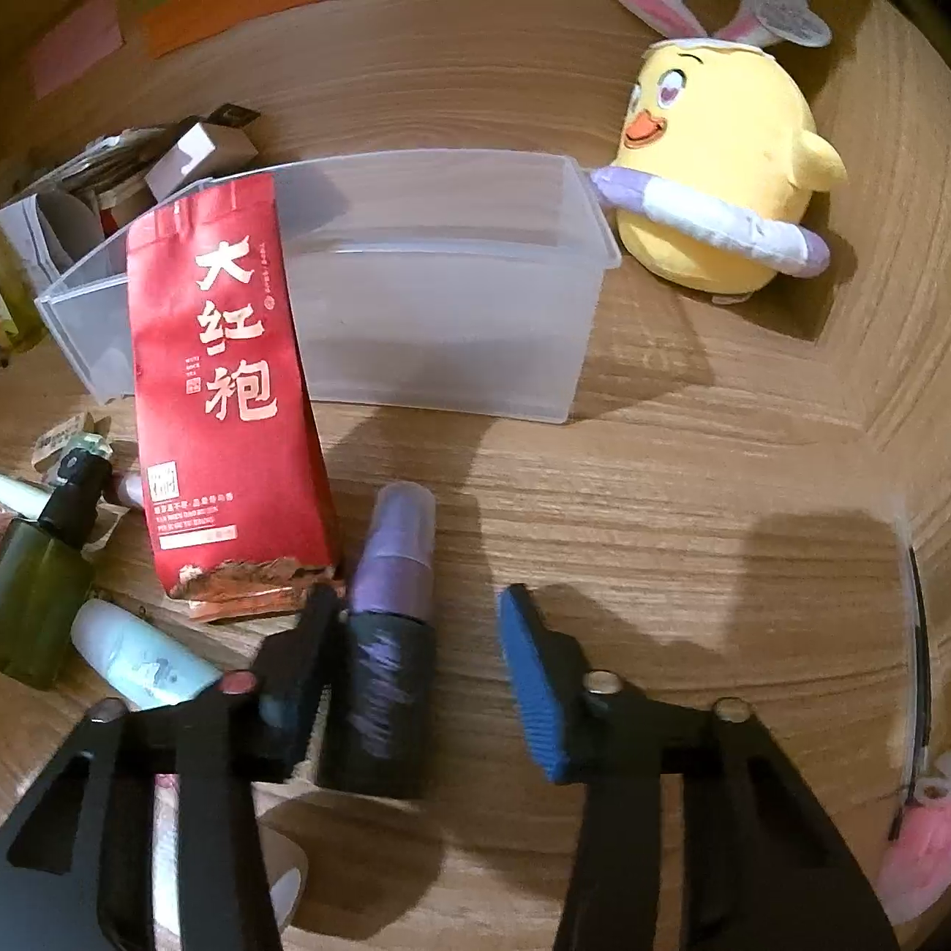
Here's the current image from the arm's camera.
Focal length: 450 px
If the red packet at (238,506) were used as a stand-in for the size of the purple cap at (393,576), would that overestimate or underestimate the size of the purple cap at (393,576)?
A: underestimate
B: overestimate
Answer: B: overestimate
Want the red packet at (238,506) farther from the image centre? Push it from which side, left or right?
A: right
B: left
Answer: A: right
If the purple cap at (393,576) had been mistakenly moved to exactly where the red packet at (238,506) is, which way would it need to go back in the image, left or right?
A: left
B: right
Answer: B: right
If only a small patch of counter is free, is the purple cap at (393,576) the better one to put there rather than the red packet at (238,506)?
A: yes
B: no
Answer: A: yes
